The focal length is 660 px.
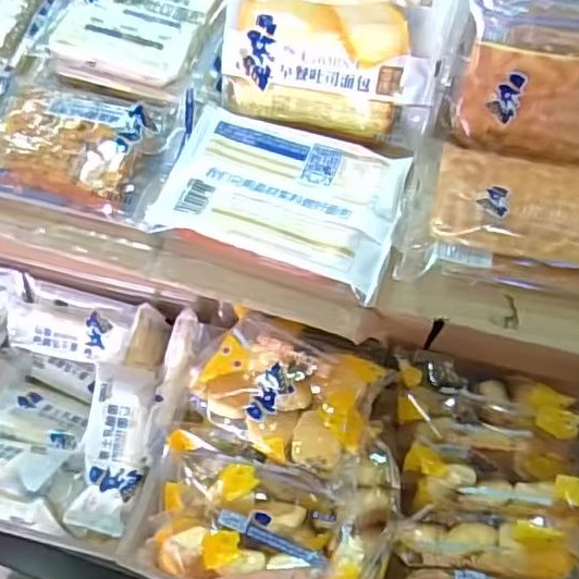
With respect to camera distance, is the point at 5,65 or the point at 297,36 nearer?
the point at 297,36

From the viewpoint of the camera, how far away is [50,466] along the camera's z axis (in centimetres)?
46.7

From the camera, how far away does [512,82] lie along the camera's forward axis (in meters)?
0.398

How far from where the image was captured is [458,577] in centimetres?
41.1

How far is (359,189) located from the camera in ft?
1.311

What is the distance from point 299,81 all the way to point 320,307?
0.502ft

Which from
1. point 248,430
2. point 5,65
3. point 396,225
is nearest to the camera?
point 396,225

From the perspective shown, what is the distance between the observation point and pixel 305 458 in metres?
0.425

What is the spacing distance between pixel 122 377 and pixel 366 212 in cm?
22.2

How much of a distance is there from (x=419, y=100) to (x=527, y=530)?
0.898 ft

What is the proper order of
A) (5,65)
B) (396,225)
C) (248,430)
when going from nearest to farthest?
(396,225) → (248,430) → (5,65)

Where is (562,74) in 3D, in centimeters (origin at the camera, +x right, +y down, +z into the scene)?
(16.0, -12.6, 39.5)

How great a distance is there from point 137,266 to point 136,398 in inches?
4.67

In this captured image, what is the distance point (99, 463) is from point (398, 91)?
1.074 feet

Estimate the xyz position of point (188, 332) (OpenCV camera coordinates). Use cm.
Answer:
(-7.6, 3.3, 49.5)

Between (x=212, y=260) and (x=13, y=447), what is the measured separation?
8.81 inches

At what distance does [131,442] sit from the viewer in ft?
1.548

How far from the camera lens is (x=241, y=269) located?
0.403 meters

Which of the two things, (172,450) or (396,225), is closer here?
(396,225)

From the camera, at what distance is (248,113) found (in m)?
0.443

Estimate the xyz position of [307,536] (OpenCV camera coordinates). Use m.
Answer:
(0.012, 0.163, 0.429)

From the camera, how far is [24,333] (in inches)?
21.35
